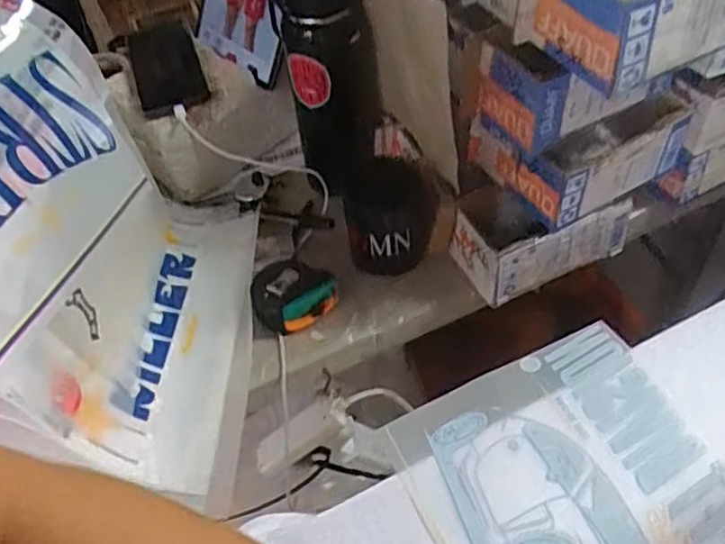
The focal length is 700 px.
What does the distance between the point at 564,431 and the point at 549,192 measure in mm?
254

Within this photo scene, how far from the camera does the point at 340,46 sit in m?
0.698

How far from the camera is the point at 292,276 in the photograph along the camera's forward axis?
27.94 inches

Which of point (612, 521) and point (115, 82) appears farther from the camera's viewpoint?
point (115, 82)

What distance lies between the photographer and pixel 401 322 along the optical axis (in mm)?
712

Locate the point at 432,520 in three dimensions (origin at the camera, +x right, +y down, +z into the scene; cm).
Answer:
(4.3, 15.3, 42.9)

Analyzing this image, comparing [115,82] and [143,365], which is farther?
[115,82]

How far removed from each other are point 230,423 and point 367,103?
0.369 m

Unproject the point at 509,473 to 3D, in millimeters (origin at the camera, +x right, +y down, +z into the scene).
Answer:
(95, 130, 449)

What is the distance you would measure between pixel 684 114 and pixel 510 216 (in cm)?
18.1

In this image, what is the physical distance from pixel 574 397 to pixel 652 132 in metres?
0.272

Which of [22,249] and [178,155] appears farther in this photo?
[178,155]

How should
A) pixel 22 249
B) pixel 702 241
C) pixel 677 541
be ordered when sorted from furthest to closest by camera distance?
pixel 702 241, pixel 22 249, pixel 677 541

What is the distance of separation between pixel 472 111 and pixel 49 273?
1.238ft

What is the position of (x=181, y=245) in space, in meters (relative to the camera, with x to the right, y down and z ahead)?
(-0.201, -0.030, 0.776)

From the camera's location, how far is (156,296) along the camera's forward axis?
2.340 feet

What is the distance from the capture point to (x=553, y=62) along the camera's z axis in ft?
1.768

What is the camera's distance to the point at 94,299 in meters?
0.587

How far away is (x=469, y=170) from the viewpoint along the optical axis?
0.687 metres

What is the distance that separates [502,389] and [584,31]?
261 mm

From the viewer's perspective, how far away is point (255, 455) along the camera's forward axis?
76.1cm

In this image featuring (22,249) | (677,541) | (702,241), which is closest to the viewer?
(677,541)

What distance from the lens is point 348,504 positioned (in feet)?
1.478
